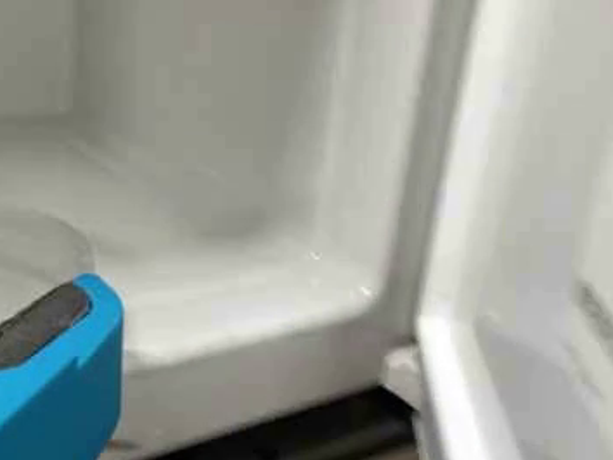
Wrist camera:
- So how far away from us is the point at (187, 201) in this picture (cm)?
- The point at (187, 201) sits about 31.1 centimeters away.
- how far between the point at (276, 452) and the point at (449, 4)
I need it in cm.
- It's about 14.4 centimeters.
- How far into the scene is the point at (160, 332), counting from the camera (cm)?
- Maybe 22.0 centimeters.
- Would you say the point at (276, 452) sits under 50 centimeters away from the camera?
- Yes.
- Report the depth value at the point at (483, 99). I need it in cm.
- Close to 22.0 centimeters.
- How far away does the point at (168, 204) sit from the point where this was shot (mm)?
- That's 309 millimeters.
